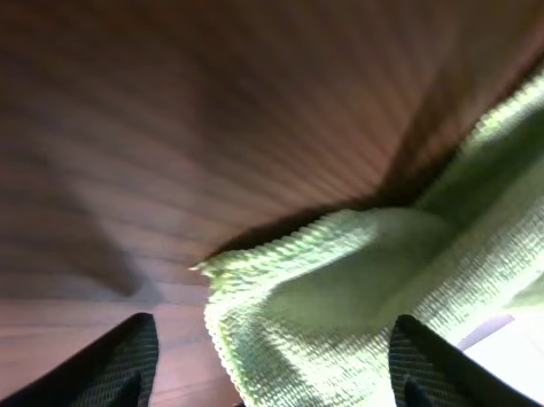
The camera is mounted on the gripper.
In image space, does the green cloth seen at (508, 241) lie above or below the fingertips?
above
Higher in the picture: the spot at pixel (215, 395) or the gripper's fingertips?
the gripper's fingertips
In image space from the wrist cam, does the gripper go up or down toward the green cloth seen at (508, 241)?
up
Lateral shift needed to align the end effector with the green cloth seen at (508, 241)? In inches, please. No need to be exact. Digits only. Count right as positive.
+3
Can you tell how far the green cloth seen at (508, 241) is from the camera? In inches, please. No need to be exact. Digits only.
4
